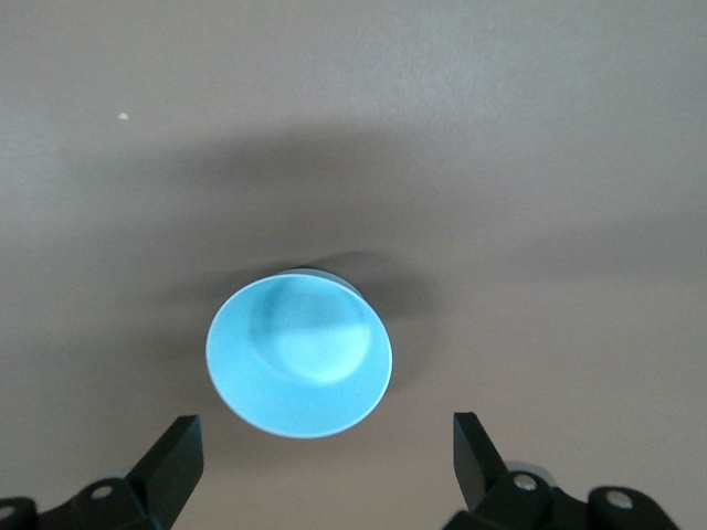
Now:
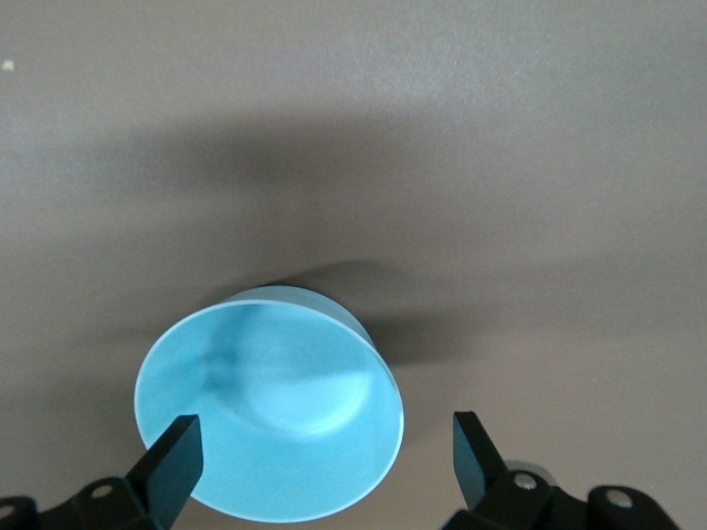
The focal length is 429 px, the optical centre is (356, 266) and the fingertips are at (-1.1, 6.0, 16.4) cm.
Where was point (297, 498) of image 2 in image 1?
[314, 421]
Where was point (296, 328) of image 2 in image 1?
[315, 299]
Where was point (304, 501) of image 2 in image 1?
[319, 423]
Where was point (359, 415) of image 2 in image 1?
[360, 367]
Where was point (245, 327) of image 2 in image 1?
[278, 299]
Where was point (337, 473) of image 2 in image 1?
[343, 404]
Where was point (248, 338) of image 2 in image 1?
[279, 307]
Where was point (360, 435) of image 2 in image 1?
[360, 379]
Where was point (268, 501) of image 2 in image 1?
[294, 424]
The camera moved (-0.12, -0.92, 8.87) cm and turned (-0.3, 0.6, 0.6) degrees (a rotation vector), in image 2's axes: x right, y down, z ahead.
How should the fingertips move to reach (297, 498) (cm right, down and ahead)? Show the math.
In image 1: (314, 421)
Lens distortion: small
Corrected for the turn = (314, 421) rotated by (0.3, -0.6, -0.6) degrees = (311, 419)
Parallax in y = 419 - 498 = -79 px
Pixels from centre = 419 - 266 = 153 px
Depth = (focal length × move down - pixels from centre × move ahead) / parallax = (429 × (-0.92) - 153 × 8.87) / (-79) = (-394.68 - 1357.11) / (-79) = -1751.79 / (-79) = 22.2 cm
Right of the camera = (x - centre x) × depth / focal length = (297 - 356) × 22.2 / 429 = -3.1 cm
Down from the camera = (y - centre y) × depth / focal length = (498 - 266) × 22.2 / 429 = 12.0 cm
Offset = (right, down, depth) - fingertips = (-3.1, 12.0, 22.2) - (-1.1, 6.0, 16.4) = (-2.0, 6.0, 5.8) cm
Between the fingers? no
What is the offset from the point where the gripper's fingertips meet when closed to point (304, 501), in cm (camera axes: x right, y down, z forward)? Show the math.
In image 1: (319, 423)
Lens distortion: small
Corrected for the turn = (319, 423) rotated by (0.3, -0.6, -0.6) degrees = (316, 421)
Parallax in y = 421 - 501 = -80 px
Pixels from centre = 421 - 266 = 155 px
Depth = (focal length × move down - pixels from centre × move ahead) / parallax = (429 × (-0.92) - 155 × 8.87) / (-80) = (-394.68 - 1374.85) / (-80) = -1769.53 / (-80) = 22.1 cm
Right of the camera ≈ -2.7 cm
Down from the camera ≈ 12.3 cm
Offset = (right, down, depth) - fingertips = (-2.7, 12.3, 22.1) - (-1.1, 6.0, 16.4) = (-1.6, 6.3, 5.7) cm
Between the fingers? no
